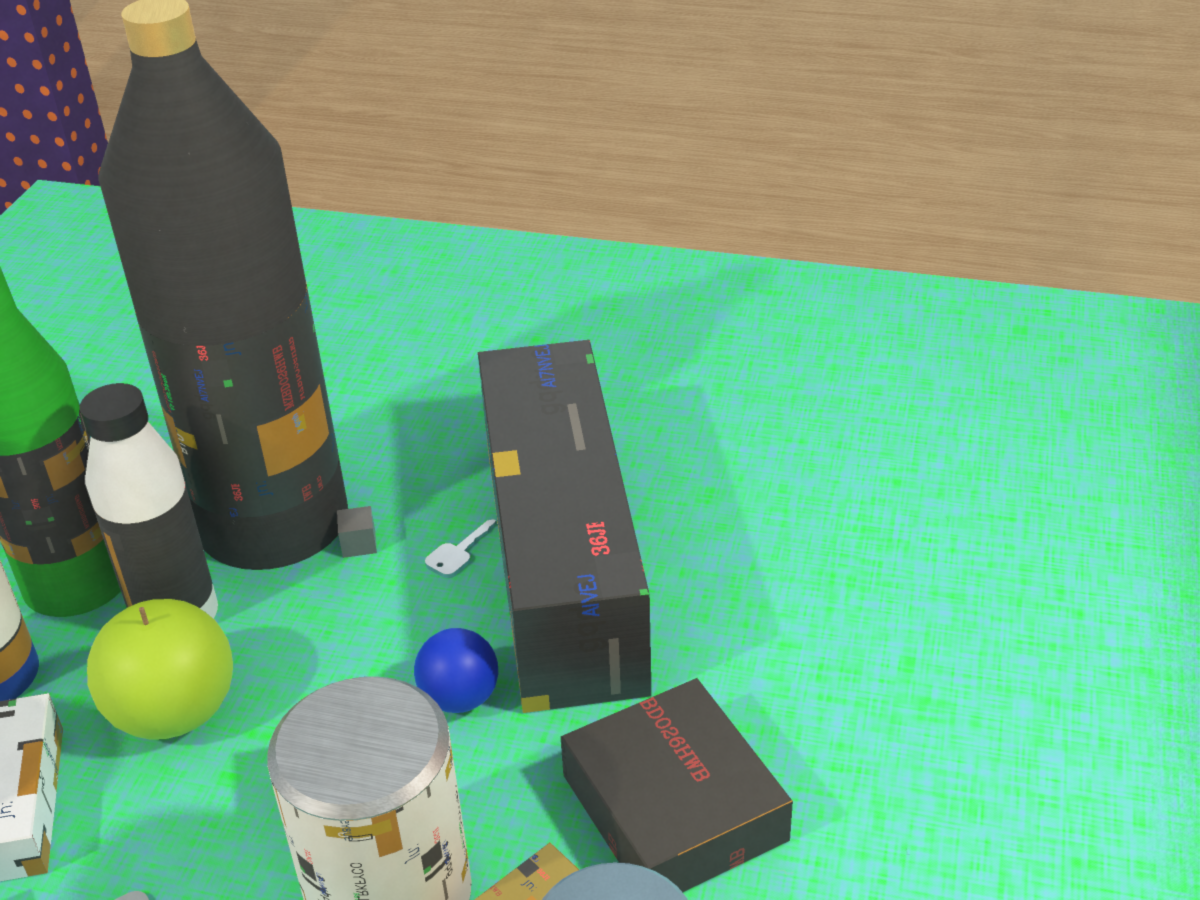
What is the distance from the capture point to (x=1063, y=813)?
0.711 meters

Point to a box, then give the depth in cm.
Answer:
(564,530), 76.3 cm

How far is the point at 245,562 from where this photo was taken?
2.803 feet

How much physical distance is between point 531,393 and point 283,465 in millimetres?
141

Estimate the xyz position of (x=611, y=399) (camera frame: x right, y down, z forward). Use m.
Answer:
(0.007, -0.032, 0.966)

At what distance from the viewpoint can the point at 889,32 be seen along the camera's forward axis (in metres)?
2.851

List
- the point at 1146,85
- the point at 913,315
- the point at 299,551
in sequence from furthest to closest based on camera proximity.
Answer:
the point at 1146,85 → the point at 913,315 → the point at 299,551

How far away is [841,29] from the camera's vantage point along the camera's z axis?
112.95 inches

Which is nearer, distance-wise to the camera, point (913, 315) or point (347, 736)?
point (347, 736)

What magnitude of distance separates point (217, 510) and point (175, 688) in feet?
0.434

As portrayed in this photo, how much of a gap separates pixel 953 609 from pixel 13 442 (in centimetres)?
49.1

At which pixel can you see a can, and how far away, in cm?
[370, 794], 59.7 cm

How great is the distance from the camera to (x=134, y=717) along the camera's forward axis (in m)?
0.729

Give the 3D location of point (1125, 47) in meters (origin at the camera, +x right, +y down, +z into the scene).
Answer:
(0.954, -0.731, 2.768)

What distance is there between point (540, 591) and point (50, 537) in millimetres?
268

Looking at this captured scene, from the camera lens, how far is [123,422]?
0.733 meters

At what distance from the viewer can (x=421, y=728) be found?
2.042 ft

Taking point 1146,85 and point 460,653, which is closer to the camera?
point 460,653

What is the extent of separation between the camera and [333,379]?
99.3 cm
